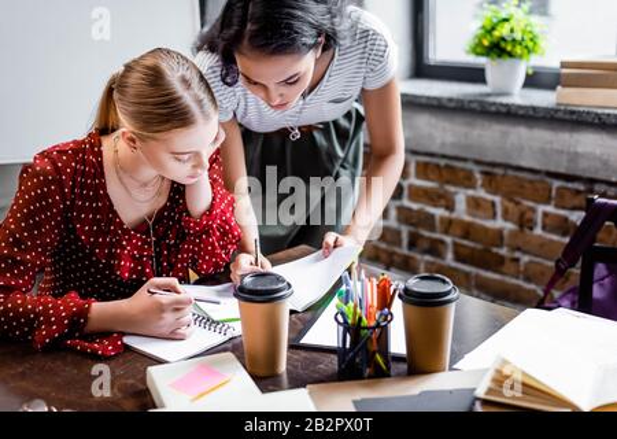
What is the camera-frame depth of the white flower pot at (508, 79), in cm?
251.0
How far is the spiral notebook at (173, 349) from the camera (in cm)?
123.8
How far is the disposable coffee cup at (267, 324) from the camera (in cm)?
113.0
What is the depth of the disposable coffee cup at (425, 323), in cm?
110.7
